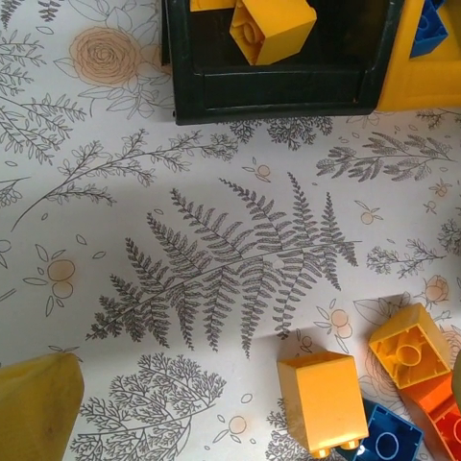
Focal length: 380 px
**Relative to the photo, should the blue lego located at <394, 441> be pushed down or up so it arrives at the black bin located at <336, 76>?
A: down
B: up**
B

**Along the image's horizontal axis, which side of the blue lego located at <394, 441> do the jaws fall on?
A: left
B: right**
A

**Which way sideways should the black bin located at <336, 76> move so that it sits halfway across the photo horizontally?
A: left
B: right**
A

